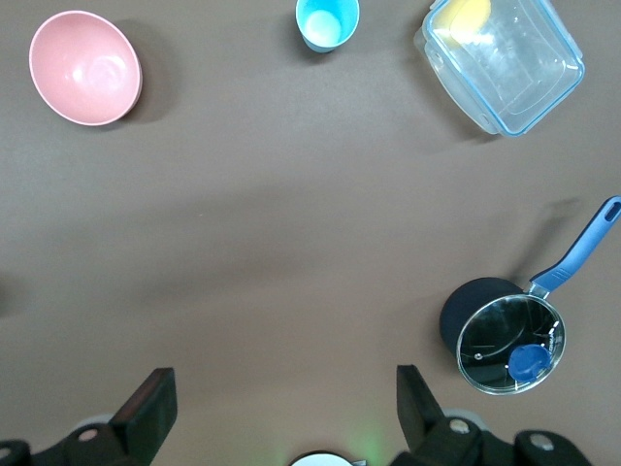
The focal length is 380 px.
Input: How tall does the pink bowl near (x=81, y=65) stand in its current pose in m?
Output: 0.046 m
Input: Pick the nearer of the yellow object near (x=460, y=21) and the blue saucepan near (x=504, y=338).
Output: the yellow object
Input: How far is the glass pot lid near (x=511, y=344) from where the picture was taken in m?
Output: 0.620 m
